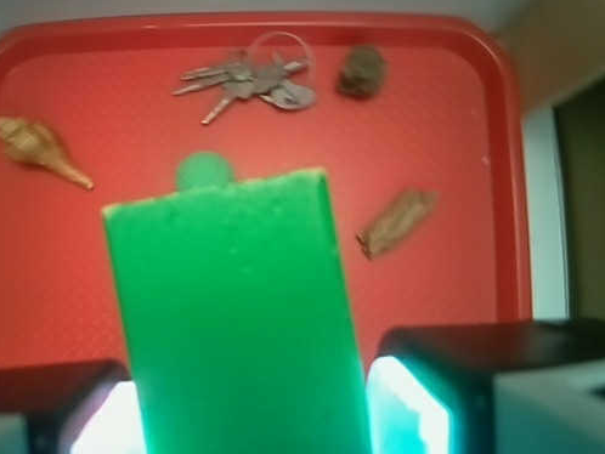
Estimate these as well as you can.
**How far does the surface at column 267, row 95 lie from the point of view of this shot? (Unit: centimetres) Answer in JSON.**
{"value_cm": 29.3}

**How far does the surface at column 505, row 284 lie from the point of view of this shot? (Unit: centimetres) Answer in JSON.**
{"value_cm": 29.0}

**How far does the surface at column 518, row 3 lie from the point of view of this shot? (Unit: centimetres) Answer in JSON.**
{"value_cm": 28.4}

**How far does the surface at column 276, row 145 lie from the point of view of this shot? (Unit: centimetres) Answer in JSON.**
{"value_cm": 29.1}

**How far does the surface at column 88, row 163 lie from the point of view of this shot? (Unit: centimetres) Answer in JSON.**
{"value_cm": 27.7}

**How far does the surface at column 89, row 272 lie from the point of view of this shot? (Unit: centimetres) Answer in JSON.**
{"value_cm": 26.9}

